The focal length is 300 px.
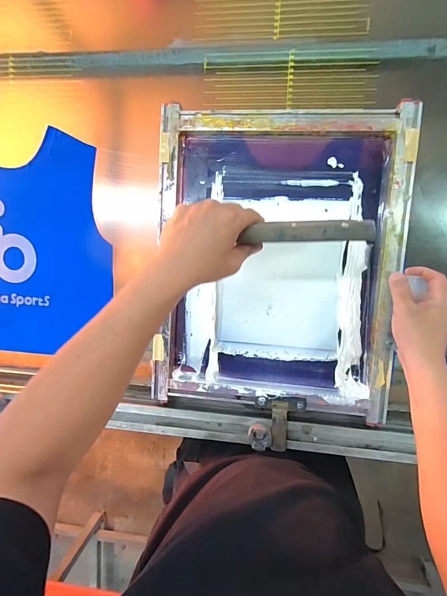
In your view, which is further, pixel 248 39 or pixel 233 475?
pixel 248 39

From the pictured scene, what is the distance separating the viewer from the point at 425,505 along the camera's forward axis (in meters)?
0.33

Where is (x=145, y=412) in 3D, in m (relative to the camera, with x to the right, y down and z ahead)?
(-0.142, 0.208, 0.548)

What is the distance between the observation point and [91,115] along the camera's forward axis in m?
1.19

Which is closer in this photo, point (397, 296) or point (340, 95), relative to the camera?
point (397, 296)

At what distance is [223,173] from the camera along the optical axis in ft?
1.68

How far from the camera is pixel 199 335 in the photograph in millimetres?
543

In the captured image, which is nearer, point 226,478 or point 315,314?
point 226,478

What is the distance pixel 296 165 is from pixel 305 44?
192 mm

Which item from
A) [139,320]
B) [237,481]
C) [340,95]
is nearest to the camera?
[139,320]

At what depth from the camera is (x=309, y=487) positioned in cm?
39.6

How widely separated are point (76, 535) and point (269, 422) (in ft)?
4.45

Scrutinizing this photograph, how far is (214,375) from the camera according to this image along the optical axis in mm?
525

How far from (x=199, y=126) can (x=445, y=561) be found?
0.63 metres

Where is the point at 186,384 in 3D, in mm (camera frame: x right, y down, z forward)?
(-65, 151, 527)

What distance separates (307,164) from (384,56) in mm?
207

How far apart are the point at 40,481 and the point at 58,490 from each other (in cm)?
2.6

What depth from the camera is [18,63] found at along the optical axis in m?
0.55

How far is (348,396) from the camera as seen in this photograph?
1.629ft

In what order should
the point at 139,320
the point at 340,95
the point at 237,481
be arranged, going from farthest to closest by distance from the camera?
the point at 340,95 > the point at 237,481 > the point at 139,320

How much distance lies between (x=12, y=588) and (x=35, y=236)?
54.0cm

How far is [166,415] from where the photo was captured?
55.0 cm

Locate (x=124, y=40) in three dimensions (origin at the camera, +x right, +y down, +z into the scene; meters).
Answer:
(-0.379, -0.988, 1.159)
